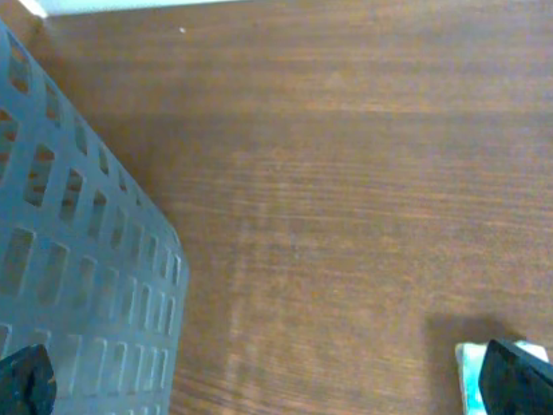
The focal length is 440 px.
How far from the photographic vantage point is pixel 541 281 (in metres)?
0.31

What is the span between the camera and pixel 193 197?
1.339ft

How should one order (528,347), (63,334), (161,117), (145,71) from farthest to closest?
(145,71), (161,117), (528,347), (63,334)

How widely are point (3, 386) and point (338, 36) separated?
16.91 inches

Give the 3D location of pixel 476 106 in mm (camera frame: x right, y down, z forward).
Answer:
(171, -87, 375)

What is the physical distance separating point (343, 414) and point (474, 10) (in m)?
0.38

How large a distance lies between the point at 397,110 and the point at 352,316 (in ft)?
0.61

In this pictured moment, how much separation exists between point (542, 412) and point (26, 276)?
167 mm

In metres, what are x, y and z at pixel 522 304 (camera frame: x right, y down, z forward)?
(0.176, 0.069, 0.310)

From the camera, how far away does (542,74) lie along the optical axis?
0.37m

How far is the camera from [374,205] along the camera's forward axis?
36.3cm

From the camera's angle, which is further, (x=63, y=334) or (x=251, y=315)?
(x=251, y=315)

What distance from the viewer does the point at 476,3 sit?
1.357 ft

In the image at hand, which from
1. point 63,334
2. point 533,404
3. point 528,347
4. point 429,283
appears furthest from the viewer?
point 429,283

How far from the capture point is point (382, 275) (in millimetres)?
340

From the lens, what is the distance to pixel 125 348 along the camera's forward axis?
0.25 m

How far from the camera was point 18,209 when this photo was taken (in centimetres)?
15.8

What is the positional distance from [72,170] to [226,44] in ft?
1.04

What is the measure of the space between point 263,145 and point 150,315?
7.62 inches

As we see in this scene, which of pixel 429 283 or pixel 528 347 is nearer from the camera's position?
pixel 528 347

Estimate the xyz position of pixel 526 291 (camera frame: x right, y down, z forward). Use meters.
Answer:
(0.180, 0.060, 0.312)

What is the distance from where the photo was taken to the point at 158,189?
421 millimetres

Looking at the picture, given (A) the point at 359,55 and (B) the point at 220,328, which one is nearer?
(B) the point at 220,328
